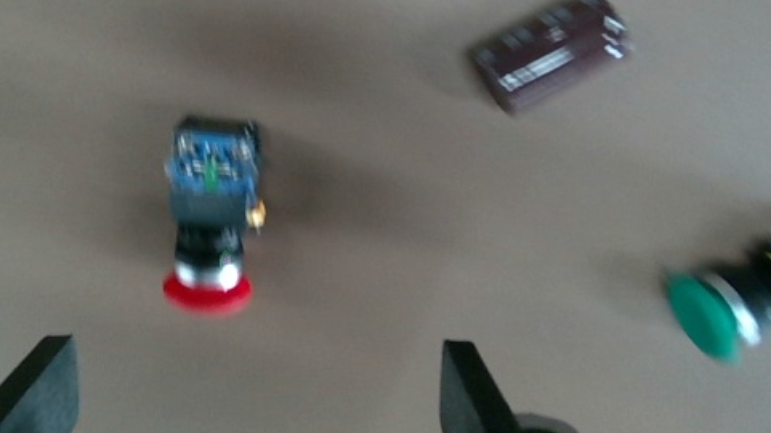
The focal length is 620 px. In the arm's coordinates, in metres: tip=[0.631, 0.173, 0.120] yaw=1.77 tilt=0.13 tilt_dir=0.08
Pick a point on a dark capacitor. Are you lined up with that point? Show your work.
Dark capacitor: pixel (552, 52)
Spot straight below the gripper: (282, 196)
Gap right in the picture: about 0.106 m
Gap up in the picture: about 0.066 m
Picture right, in the arm's axes = (cos(yaw), sin(yaw)) = (cos(1.77), sin(1.77)) = (-0.198, 0.980)
Picture up, in the arm's axes = (-sin(yaw), cos(yaw)) = (-0.980, -0.198)
Move = gap right * picture right + gap up * picture up = 0.106 * (-0.198, 0.980) + 0.066 * (-0.980, -0.198) = (-0.086, 0.091) m
Target = tip + move = (0.631, 0.173) + (-0.086, 0.091) = (0.545, 0.264) m
Length of the move = sqrt((-0.086)^2 + 0.091^2) = 0.125 m
Lined up (within 0.02 m)? 0.125 >= 0.02, so no
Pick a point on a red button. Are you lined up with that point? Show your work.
Red button: pixel (212, 222)
Spot straight below the gripper: (282, 196)
Gap right in the picture: about -0.028 m
Gap up in the picture: about -0.001 m
Picture right, in the arm's axes = (cos(yaw), sin(yaw)) = (cos(1.77), sin(1.77)) = (-0.198, 0.980)
Picture up, in the arm's axes = (-sin(yaw), cos(yaw)) = (-0.980, -0.198)
Move = gap right * picture right + gap up * picture up = -0.028 * (-0.198, 0.980) + (-0.001) * (-0.980, -0.198) = (0.007, -0.027) m
Target = tip + move = (0.631, 0.173) + (0.007, -0.027) = (0.638, 0.146) m
Length of the move = sqrt(0.007^2 + (-0.027)^2) = 0.028 m
Lined up (within 0.02 m)? 0.028 >= 0.02, so no
